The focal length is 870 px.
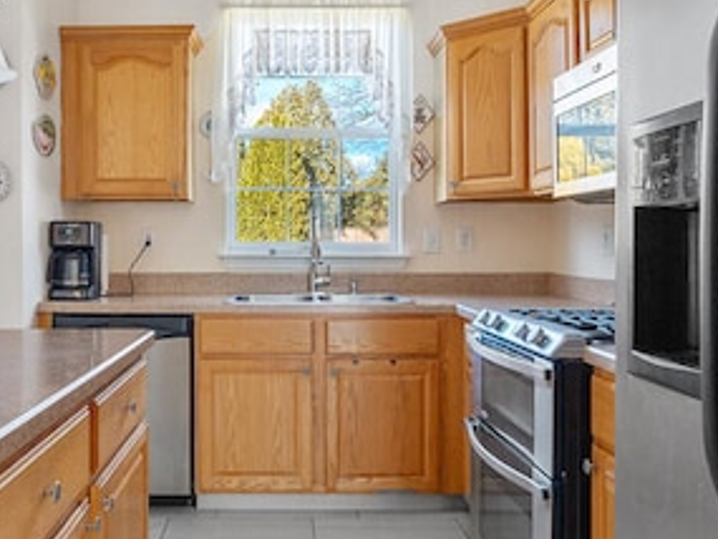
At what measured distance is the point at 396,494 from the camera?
383cm

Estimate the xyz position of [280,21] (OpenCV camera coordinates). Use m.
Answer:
(-0.40, -1.26, 4.41)

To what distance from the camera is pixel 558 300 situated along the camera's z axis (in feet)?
13.4

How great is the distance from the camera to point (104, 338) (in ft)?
7.20

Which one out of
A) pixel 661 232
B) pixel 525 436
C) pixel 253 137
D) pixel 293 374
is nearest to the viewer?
pixel 661 232

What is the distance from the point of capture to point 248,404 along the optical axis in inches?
147

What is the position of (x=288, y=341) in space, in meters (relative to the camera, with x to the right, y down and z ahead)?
(-0.31, 0.31, 3.74)

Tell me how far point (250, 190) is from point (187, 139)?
51cm

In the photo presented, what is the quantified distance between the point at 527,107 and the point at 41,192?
2.09 metres

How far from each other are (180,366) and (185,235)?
898 mm

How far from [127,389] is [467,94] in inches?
95.6

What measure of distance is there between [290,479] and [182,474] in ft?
1.54

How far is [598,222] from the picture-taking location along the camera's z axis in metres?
3.82

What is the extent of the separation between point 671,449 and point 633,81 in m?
0.57

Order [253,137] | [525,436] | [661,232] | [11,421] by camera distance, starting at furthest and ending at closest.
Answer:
1. [253,137]
2. [525,436]
3. [661,232]
4. [11,421]

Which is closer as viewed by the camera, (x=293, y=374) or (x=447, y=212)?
(x=293, y=374)

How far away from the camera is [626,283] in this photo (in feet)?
4.69

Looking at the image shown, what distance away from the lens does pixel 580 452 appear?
2.22m

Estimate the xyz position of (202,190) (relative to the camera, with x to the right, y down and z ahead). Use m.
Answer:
(-0.80, -0.40, 4.37)

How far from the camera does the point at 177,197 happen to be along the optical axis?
399 cm

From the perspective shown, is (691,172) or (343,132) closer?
(691,172)

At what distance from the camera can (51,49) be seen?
12.3ft

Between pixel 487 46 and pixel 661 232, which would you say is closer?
pixel 661 232
